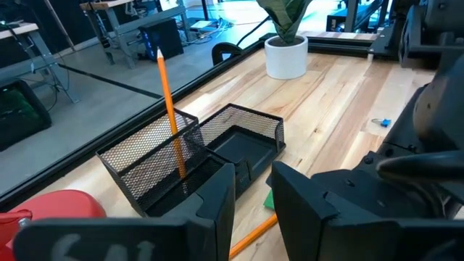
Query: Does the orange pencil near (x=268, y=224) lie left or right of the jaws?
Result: Right
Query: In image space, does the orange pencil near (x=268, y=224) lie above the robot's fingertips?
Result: No
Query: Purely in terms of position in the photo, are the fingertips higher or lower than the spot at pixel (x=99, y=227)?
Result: Higher
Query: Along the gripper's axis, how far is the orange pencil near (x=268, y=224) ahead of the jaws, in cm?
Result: 11.3 centimeters
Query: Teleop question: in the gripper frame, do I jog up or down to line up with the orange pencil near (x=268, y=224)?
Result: Down
